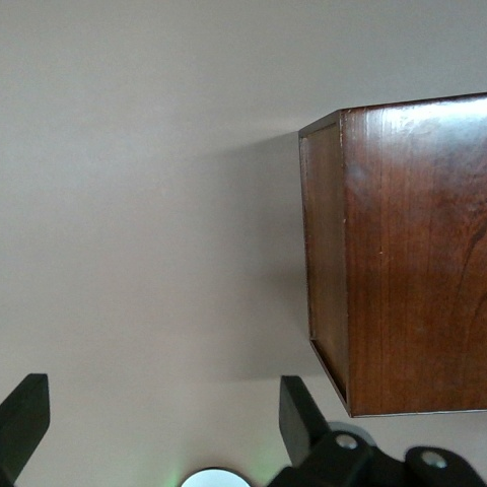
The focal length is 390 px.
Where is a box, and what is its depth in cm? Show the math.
Position in the image: (414, 254)
Opposite edges: (403, 103), (420, 412)
Span in pixels = sqrt((420 - 403)^2 + (412 - 103)^2) = 309 px
Physical span: about 33.7 cm
Depth = focal length * physical span / span in pixels = 390 * 33.7 / 309 = 42.5 cm
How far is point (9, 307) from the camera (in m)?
0.682
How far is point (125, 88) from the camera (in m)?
0.603
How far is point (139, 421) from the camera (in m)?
0.703
